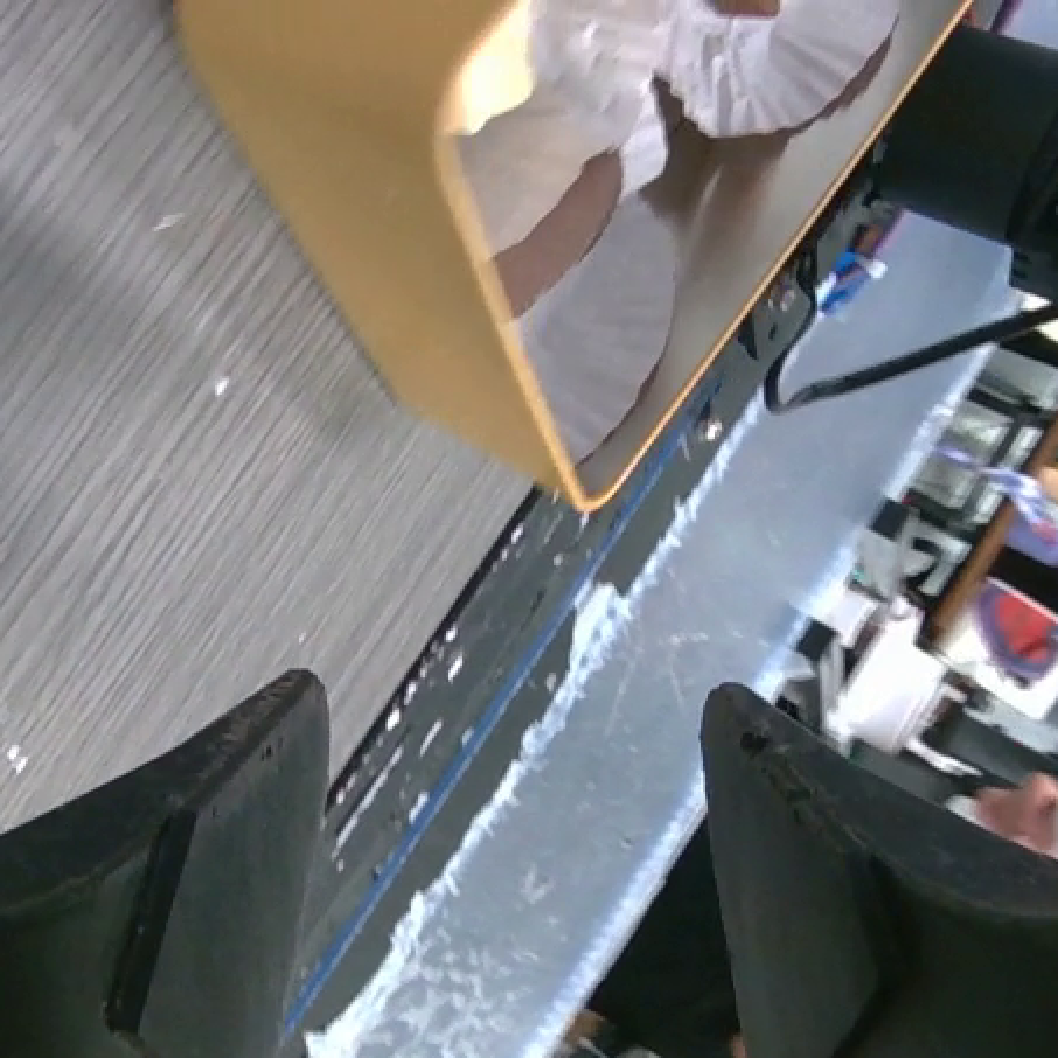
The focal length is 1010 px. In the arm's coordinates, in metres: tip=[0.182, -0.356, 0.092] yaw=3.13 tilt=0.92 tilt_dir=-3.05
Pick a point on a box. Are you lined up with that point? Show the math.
Box: at (325, 75)
Spot straight below the gripper: (168, 477)
Gap right in the picture ≈ 0.019 m
Gap up in the picture ≈ 0.072 m
Picture right, in the arm's axes = (cos(yaw), sin(yaw)) = (cos(3.13), sin(3.13)) = (-1.000, 0.012)
Picture up, in the arm's axes = (-sin(yaw), cos(yaw)) = (-0.012, -1.000)
Move = gap right × picture right + gap up × picture up = 0.019 × (-1.000, 0.012) + 0.072 × (-0.012, -1.000) = (-0.020, -0.072) m
Goal = tip + move = (0.182, -0.356) + (-0.020, -0.072) = (0.162, -0.428) m
Length of the move = √((-0.020)² + (-0.072)²) = 0.075 m
Lined up (within 0.02 m)? 0.075 ≥ 0.02, so no
